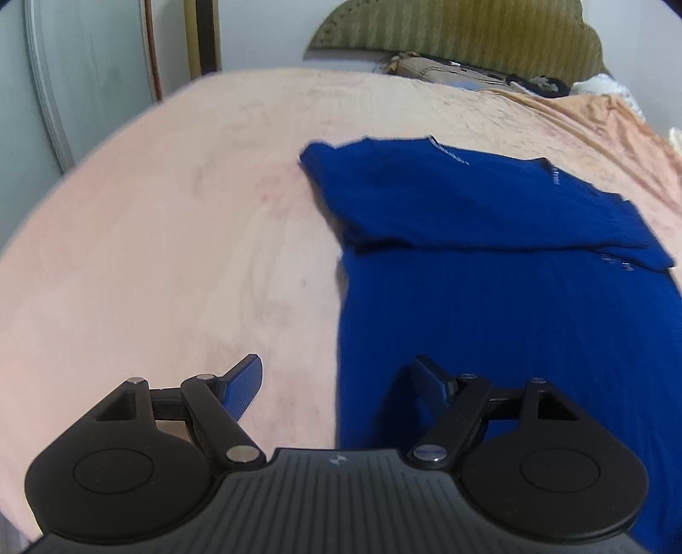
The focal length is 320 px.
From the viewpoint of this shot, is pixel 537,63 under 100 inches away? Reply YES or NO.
YES
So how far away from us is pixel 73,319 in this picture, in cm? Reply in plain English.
From where the picture was taken, pixel 73,319 is about 16.1 centimeters away.
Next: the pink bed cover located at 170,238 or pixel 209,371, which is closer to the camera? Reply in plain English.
Of the pink bed cover located at 170,238 and pixel 209,371, the shallower in depth is pixel 209,371.
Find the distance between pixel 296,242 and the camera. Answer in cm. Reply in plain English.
Seen from the camera, pixel 296,242 lies at a depth of 22.0 centimeters.
